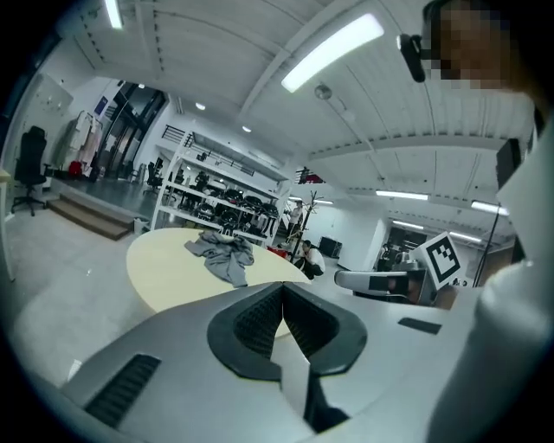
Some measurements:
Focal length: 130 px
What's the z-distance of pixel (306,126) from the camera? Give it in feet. 7.2 ft
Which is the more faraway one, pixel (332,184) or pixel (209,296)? pixel (332,184)
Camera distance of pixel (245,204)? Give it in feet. 6.8 ft
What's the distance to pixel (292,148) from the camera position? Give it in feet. 9.4 ft
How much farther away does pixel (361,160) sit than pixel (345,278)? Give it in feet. 7.5 ft
